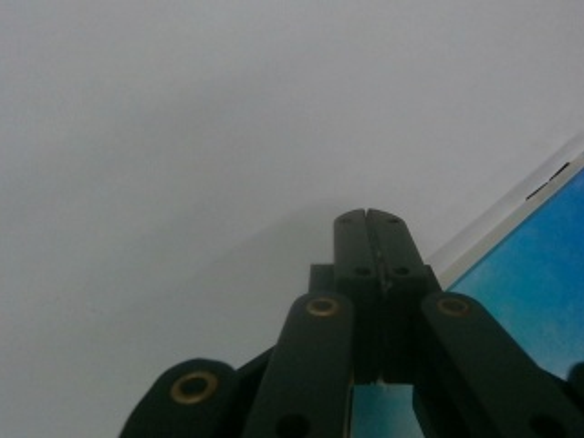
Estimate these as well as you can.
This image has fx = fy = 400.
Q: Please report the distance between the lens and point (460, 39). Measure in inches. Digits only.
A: 6.3
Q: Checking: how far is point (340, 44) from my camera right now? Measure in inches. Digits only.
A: 6.1
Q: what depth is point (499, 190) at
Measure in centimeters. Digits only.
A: 12.9
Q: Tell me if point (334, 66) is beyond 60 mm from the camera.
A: yep
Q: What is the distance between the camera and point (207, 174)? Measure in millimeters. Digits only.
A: 129
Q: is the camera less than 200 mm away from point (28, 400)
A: yep
